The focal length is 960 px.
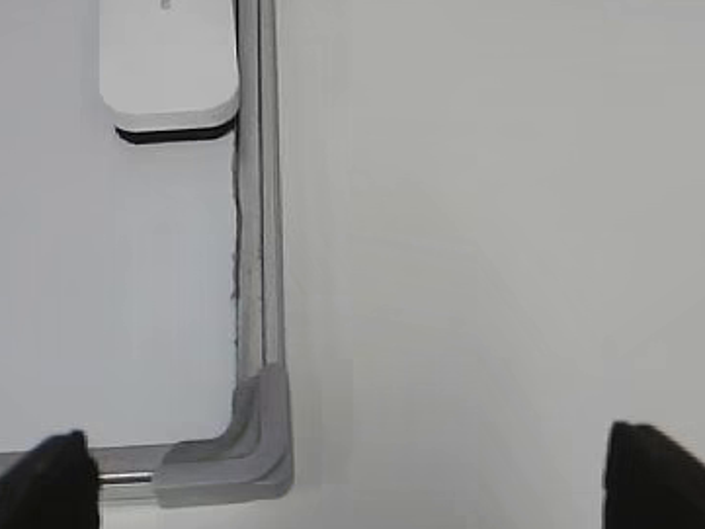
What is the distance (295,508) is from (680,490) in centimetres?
25.9

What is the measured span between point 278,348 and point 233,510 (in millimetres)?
64

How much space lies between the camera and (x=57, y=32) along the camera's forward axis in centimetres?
47.9

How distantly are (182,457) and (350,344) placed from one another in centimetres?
8.5

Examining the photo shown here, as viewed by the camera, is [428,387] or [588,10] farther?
[588,10]

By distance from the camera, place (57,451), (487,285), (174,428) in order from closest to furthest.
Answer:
1. (57,451)
2. (174,428)
3. (487,285)

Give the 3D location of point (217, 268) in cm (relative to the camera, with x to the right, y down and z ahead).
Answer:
(-5.6, 0.2, 39.5)

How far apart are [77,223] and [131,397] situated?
9.0 cm

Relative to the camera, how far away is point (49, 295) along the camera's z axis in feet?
1.266

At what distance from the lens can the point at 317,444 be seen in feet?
1.179

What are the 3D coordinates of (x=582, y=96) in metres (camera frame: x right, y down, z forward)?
(0.114, -0.083, 0.476)

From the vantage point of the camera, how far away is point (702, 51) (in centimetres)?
49.8

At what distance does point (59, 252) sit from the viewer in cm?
39.8

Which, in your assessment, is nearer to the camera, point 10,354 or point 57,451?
point 57,451

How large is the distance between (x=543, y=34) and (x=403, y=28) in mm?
73

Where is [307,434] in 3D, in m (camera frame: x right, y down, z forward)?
(-0.017, 0.065, 0.362)

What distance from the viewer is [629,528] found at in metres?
0.110

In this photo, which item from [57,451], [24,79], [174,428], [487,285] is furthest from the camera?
[24,79]

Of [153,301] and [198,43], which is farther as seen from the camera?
[198,43]

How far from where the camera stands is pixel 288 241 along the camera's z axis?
0.417 m

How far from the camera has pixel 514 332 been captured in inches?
15.42

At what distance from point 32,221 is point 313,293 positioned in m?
0.123

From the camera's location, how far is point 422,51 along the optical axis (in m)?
0.492
